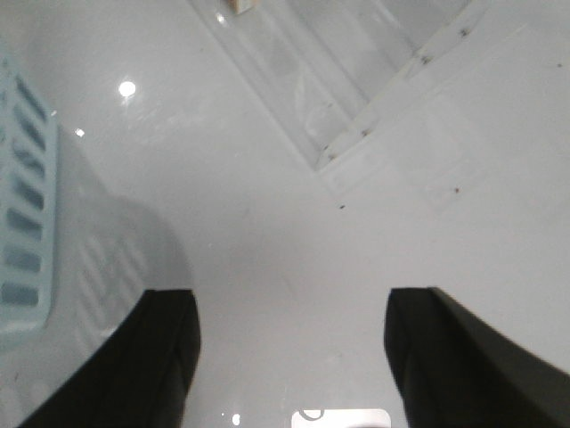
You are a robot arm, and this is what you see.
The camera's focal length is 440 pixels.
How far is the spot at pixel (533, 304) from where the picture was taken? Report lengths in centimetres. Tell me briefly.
I'd estimate 31.7 centimetres.
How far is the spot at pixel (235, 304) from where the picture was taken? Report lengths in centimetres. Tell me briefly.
I'd estimate 30.6 centimetres.
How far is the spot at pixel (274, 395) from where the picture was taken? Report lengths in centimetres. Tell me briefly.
I'd estimate 29.4 centimetres.
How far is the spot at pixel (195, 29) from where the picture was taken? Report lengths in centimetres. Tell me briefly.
I'd estimate 35.8 centimetres.
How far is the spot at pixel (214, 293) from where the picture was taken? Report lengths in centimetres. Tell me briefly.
I'd estimate 30.7 centimetres.
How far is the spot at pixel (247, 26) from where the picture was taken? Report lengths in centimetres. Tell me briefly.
I'd estimate 36.1 centimetres.
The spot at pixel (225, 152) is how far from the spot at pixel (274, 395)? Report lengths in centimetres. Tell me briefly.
I get 17.5 centimetres.
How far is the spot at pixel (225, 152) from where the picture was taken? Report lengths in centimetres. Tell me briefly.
33.3 centimetres.
